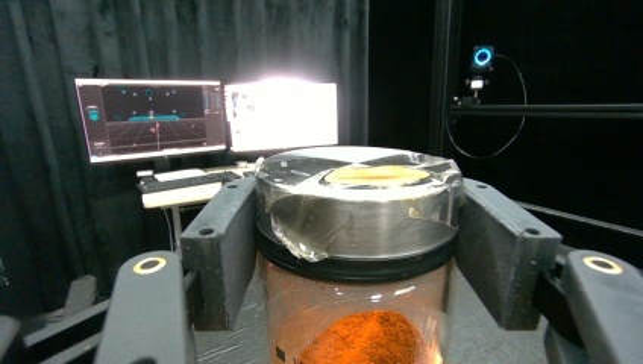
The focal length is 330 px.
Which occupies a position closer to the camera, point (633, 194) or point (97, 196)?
point (633, 194)

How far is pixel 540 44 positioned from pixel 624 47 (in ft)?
0.77

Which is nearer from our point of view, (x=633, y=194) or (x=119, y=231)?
(x=633, y=194)

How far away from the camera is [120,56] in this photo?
1559 mm

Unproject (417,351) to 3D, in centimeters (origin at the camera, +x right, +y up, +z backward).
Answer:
(2.5, -4.3, -8.4)

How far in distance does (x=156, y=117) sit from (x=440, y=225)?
1664 millimetres

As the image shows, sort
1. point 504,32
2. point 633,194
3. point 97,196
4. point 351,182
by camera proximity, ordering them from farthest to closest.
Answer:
point 97,196 > point 504,32 > point 633,194 > point 351,182

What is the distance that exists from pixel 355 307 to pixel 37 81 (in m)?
1.89

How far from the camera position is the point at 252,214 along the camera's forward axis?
9.5 cm

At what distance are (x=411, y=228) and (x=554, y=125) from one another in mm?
1271

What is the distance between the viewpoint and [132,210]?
1676 mm

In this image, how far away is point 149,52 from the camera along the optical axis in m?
1.61

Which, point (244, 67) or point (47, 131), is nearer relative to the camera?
point (47, 131)

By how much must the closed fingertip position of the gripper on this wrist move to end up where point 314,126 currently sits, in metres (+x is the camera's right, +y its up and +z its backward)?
(-0.049, 0.323, -1.747)

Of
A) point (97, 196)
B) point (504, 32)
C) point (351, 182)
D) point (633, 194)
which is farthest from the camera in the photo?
point (97, 196)

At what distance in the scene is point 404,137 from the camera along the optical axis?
168.2cm

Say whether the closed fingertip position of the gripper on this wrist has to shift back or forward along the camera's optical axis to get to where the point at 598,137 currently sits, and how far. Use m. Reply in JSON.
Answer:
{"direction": "forward", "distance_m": 0.867}

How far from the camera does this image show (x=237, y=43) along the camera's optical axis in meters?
1.77

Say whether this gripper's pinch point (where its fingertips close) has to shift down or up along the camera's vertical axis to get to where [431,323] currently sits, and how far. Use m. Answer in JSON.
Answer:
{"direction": "down", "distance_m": 0.029}

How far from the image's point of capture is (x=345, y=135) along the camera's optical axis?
6.942 ft

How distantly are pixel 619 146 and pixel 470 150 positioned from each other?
0.49 metres

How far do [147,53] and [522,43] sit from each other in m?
1.64

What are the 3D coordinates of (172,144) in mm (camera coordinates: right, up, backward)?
(-712, 180, -1564)

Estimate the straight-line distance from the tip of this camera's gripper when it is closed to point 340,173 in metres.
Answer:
0.03

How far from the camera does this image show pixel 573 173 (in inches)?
41.30

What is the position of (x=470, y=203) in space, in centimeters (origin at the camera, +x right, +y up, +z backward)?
(4.0, -0.6, -8.7)

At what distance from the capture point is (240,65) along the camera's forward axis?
5.890 ft
